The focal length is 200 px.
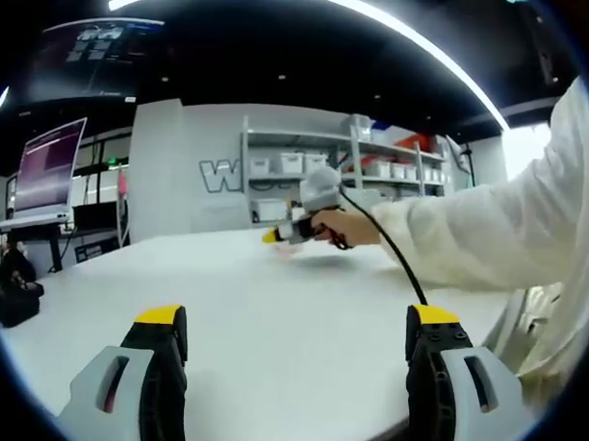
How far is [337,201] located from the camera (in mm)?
355

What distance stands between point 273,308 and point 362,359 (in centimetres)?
9.9

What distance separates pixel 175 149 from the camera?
7.649 feet

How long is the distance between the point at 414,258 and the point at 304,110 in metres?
3.357

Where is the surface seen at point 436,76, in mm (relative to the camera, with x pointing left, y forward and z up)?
(-2503, 2266, 2557)

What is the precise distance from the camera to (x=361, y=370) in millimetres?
86

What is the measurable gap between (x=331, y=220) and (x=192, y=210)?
242.1 cm

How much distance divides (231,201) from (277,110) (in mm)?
1607

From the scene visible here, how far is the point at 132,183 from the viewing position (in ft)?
7.078

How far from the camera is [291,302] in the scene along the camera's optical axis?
18.9 cm

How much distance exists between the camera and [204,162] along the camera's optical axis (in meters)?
2.451

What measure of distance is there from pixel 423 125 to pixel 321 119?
285.0 centimetres

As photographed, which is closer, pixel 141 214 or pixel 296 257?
pixel 296 257

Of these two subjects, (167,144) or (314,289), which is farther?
(167,144)

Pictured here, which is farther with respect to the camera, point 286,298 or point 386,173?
point 386,173

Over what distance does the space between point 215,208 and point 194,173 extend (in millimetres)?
553

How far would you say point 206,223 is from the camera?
2406 millimetres

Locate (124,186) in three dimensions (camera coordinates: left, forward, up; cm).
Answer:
(257.5, 228.3, 51.1)

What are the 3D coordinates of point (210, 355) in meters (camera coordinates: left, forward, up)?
(0.054, 0.102, -0.086)

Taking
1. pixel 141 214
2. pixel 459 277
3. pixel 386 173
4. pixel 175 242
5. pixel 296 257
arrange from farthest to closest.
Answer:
pixel 386 173 > pixel 141 214 > pixel 175 242 > pixel 296 257 > pixel 459 277

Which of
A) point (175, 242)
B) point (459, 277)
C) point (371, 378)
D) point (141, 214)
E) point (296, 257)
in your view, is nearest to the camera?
point (371, 378)

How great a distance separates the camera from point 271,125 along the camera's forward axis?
2807mm

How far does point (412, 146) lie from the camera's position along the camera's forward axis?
12.360 feet
